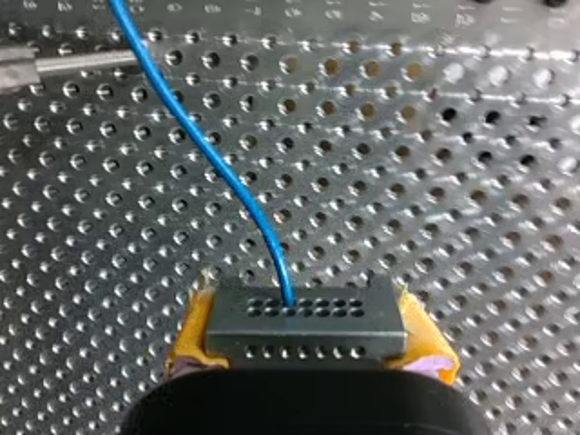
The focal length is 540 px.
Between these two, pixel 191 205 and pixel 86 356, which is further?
pixel 86 356

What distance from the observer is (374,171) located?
11.15 inches

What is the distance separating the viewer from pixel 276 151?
0.949 feet

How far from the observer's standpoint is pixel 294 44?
270 millimetres

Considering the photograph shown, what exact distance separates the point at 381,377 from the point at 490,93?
206 mm

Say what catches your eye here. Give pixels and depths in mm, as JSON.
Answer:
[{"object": "connector", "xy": [305, 314], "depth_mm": 125}]

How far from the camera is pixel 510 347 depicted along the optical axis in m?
0.30

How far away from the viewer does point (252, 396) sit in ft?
0.28

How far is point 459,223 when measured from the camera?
283mm

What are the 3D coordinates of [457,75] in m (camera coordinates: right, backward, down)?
(0.079, -0.259, -0.067)

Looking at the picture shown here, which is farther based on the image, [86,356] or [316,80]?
[86,356]

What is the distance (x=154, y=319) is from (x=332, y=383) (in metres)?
0.28

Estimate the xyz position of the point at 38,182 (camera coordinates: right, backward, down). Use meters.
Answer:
(-0.148, -0.325, -0.021)

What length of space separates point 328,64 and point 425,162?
68 mm

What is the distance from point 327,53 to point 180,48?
75 mm

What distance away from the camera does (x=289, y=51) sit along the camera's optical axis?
0.27 metres

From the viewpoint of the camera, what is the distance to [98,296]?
34.4 centimetres

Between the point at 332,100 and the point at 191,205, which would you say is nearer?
the point at 332,100
